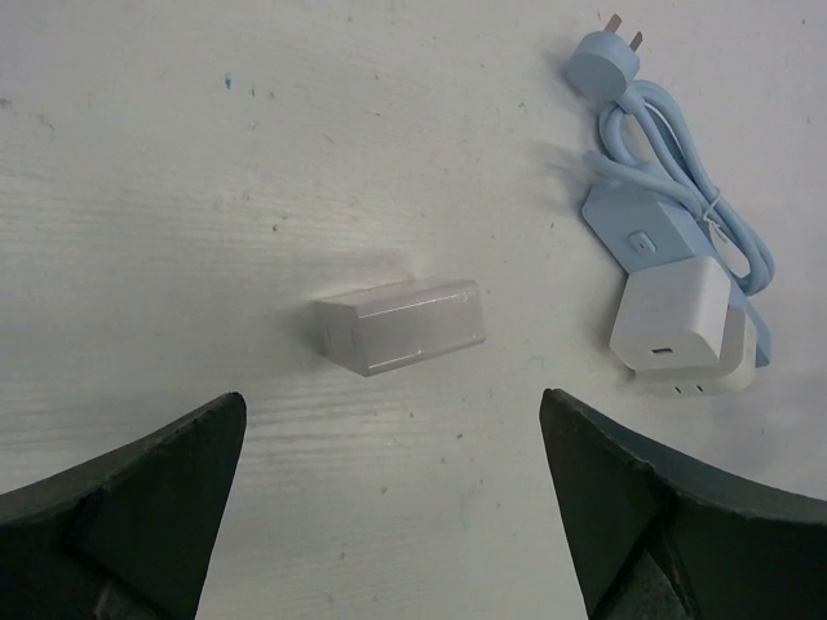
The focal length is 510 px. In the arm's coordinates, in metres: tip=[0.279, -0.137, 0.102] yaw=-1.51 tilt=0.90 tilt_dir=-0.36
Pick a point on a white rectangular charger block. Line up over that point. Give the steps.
White rectangular charger block: pixel (394, 326)
Going straight down, the gripper lands at: (307, 359)
Gap right in the image ≈ 0.020 m
Gap up in the image ≈ 0.018 m
Image right, in the arm's axes = (cos(yaw), sin(yaw)) = (cos(-1.51), sin(-1.51)) = (0.061, -0.998)
Image up, in the arm's axes = (-sin(yaw), cos(yaw)) = (0.998, 0.061)
Move = gap right × image right + gap up × image up = 0.020 × (0.061, -0.998) + 0.018 × (0.998, 0.061) = (0.019, -0.019) m
Target = tip + move = (0.279, -0.137) + (0.019, -0.019) = (0.298, -0.156) m
Length of the move = √(0.019² + (-0.019)²) = 0.027 m
Lined up before moving (within 0.02 m)? 0.027 ≥ 0.02, so no
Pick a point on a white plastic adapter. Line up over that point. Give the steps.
White plastic adapter: pixel (669, 319)
Going straight down, the gripper lands at: (307, 359)
Gap right in the image ≈ 0.185 m
Gap up in the image ≈ 0.017 m
Image right, in the arm's axes = (cos(yaw), sin(yaw)) = (cos(-1.51), sin(-1.51)) = (0.061, -0.998)
Image up, in the arm's axes = (-sin(yaw), cos(yaw)) = (0.998, 0.061)
Move = gap right × image right + gap up × image up = 0.185 × (0.061, -0.998) + 0.017 × (0.998, 0.061) = (0.028, -0.184) m
Target = tip + move = (0.279, -0.137) + (0.028, -0.184) = (0.307, -0.321) m
Length of the move = √(0.028² + (-0.184)²) = 0.186 m
Lined up before moving (within 0.02 m)? 0.186 ≥ 0.02, so no
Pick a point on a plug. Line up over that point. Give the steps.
Plug: pixel (604, 63)
Going straight down, the gripper lands at: (307, 359)
Gap right in the image ≈ 0.151 m
Gap up in the image ≈ 0.152 m
Image right, in the arm's axes = (cos(yaw), sin(yaw)) = (cos(-1.51), sin(-1.51)) = (0.061, -0.998)
Image up, in the arm's axes = (-sin(yaw), cos(yaw)) = (0.998, 0.061)
Move = gap right × image right + gap up × image up = 0.151 × (0.061, -0.998) + 0.152 × (0.998, 0.061) = (0.161, -0.141) m
Target = tip + move = (0.279, -0.137) + (0.161, -0.141) = (0.440, -0.278) m
Length of the move = √(0.161² + (-0.141)²) = 0.214 m
Lined up before moving (within 0.02 m)? 0.214 ≥ 0.02, so no
